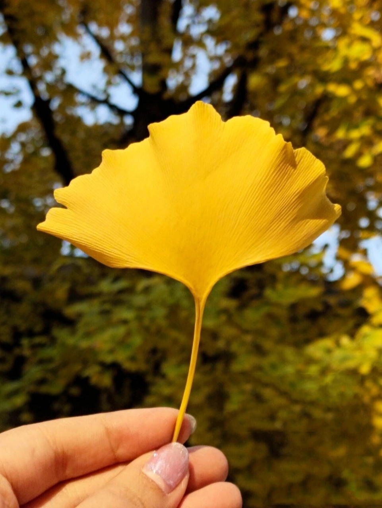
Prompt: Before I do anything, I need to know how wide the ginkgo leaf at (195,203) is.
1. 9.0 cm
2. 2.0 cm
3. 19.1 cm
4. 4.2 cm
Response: 1

